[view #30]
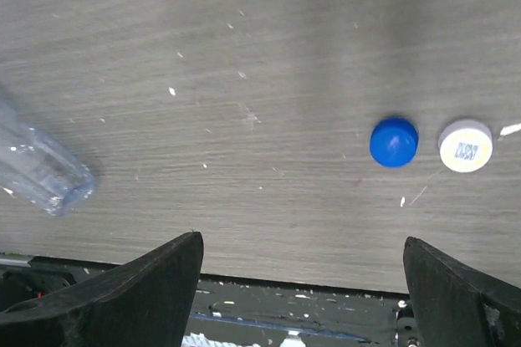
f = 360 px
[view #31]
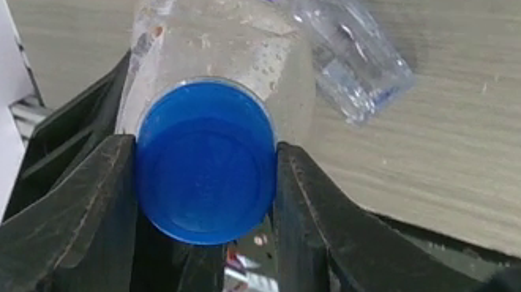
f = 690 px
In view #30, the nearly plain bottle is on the left.
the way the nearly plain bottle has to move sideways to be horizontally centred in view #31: left.
